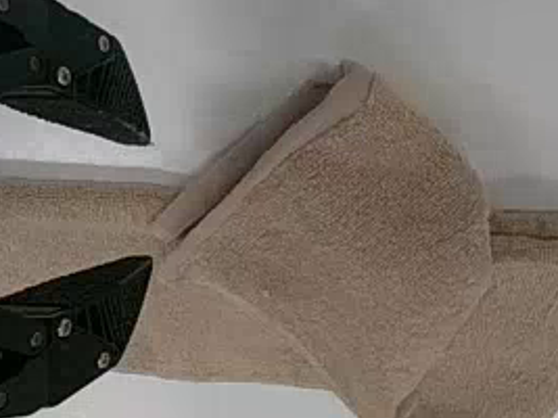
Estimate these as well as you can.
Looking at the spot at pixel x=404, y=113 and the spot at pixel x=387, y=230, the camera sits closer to the spot at pixel x=404, y=113.
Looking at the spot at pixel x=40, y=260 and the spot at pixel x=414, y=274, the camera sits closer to the spot at pixel x=414, y=274.
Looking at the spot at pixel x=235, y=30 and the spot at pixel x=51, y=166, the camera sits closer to the spot at pixel x=235, y=30.
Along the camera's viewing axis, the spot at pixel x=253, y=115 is twenty-three centimetres out.
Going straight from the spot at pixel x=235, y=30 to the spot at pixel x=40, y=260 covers twenty centimetres.
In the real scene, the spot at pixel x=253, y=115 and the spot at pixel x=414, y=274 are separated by twelve centimetres, point to point.
